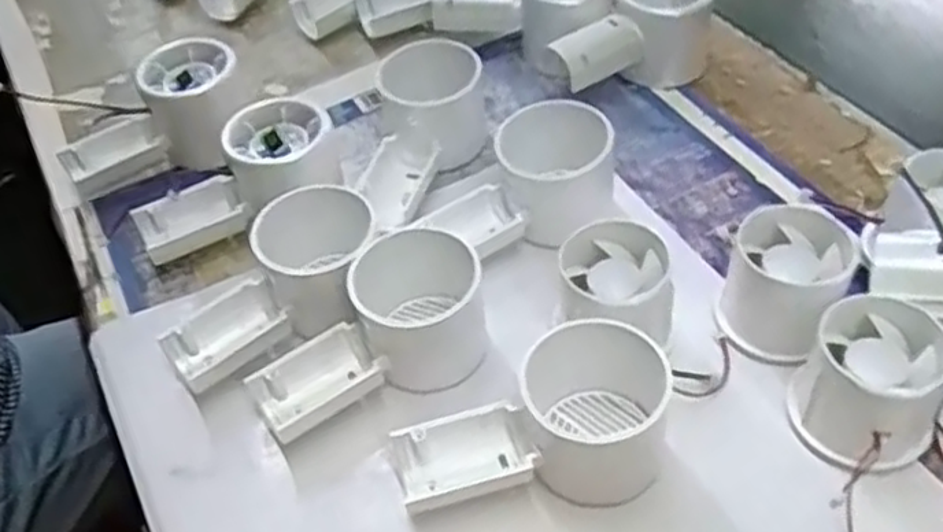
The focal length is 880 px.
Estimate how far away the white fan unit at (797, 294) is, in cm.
40.6
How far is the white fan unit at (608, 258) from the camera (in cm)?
41.4
